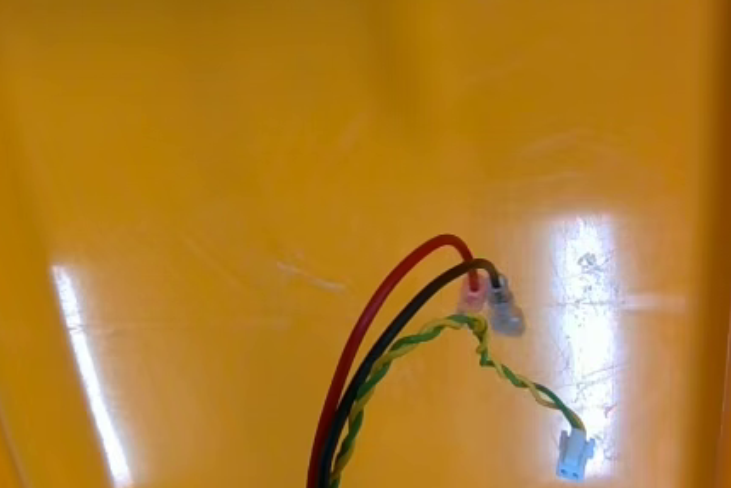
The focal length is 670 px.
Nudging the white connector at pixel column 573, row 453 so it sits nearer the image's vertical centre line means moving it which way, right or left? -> left
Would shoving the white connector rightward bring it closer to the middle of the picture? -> no
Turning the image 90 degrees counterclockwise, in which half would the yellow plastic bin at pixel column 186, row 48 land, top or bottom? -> bottom
